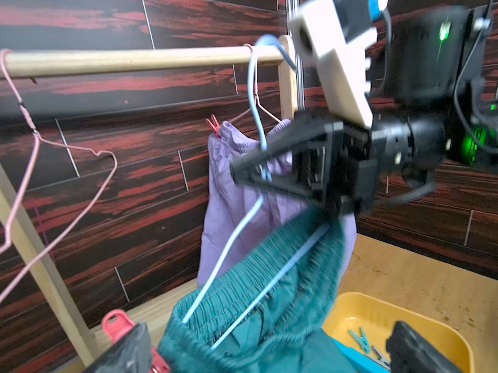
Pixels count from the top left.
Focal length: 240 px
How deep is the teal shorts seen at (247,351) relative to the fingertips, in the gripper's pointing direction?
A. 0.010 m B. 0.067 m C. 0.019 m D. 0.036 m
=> B. 0.067 m
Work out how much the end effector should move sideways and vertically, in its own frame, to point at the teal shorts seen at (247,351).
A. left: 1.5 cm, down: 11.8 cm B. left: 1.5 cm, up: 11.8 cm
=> A. left: 1.5 cm, down: 11.8 cm
